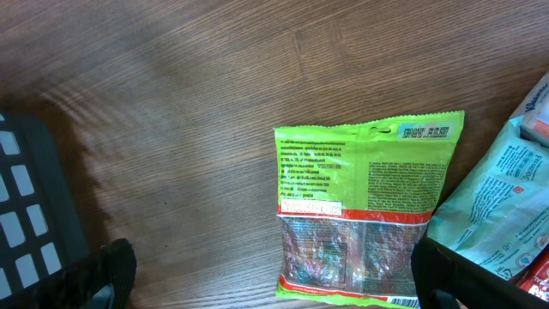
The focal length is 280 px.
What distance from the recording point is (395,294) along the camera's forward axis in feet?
0.754

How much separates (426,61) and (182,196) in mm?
250

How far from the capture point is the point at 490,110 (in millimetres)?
227

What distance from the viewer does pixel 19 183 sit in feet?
0.743

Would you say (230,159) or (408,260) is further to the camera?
(230,159)

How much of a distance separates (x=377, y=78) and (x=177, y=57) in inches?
7.08

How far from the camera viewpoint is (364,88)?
23.8cm

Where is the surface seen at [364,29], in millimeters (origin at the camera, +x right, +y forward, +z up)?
(74, 232, 105)

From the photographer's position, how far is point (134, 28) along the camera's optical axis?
25.7cm

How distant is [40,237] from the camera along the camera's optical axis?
0.760 ft

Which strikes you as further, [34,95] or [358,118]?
[34,95]

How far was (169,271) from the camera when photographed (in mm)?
284

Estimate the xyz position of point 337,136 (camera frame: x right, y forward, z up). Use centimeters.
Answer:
(4.9, 21.9, 1.5)

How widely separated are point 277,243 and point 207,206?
0.251 ft

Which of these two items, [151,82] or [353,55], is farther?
[151,82]

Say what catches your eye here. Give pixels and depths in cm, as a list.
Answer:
- green snack bag [364, 206]: 22.1 cm

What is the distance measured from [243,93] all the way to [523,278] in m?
0.290

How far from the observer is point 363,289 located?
23.3 centimetres
